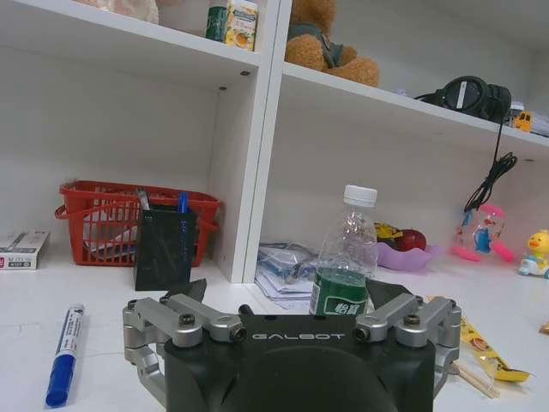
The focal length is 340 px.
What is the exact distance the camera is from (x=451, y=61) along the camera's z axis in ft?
3.066

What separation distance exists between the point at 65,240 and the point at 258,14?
520 mm

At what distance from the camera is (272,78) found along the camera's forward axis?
496mm

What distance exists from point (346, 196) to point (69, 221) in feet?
1.322

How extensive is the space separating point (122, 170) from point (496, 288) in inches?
32.05

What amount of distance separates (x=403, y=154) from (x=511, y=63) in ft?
1.629

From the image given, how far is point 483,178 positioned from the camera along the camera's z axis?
1.055m

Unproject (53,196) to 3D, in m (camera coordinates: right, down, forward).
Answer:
(-0.402, -0.023, 0.617)

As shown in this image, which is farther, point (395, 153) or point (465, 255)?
point (465, 255)

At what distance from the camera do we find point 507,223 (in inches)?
43.41

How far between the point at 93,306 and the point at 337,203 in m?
0.618

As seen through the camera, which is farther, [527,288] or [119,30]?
[527,288]

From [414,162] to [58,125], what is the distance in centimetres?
85.3

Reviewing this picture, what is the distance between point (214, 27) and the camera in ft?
1.777

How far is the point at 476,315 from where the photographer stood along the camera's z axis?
53.1 centimetres

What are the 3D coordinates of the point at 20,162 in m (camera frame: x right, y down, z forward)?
(-0.444, -0.081, 0.590)

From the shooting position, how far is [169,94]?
666mm

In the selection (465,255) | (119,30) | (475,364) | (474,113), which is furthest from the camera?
(465,255)

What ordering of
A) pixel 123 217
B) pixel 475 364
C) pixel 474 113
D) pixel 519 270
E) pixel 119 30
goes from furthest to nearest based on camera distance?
pixel 519 270, pixel 474 113, pixel 123 217, pixel 119 30, pixel 475 364

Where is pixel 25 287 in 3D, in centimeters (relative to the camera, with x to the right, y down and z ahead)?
(-29.9, 9.7, 40.6)

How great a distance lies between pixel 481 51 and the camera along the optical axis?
0.970 m

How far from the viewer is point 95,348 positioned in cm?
30.1

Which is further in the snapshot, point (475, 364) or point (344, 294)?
point (475, 364)
